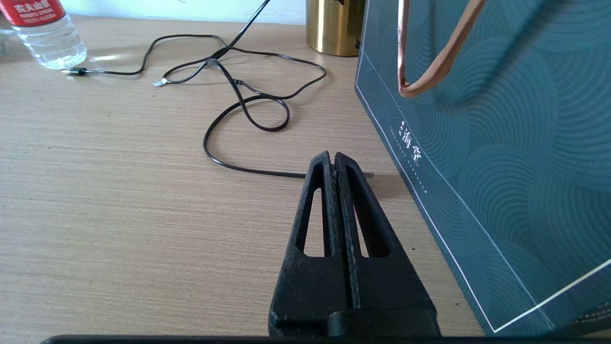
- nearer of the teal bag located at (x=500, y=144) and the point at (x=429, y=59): teal bag located at (x=500, y=144)
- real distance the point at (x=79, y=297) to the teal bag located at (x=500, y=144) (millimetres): 308
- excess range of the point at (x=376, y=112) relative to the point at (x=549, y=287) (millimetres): 195
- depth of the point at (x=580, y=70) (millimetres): 124
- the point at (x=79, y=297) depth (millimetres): 230
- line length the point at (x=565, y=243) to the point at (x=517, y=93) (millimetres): 77
